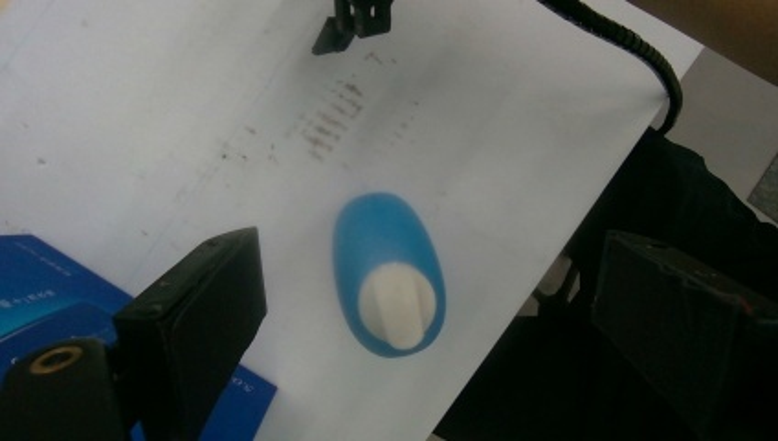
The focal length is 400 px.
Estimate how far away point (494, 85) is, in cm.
35.8
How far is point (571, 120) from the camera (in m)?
0.365
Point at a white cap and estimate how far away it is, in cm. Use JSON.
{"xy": [399, 305], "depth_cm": 15.9}
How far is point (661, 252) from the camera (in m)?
0.082
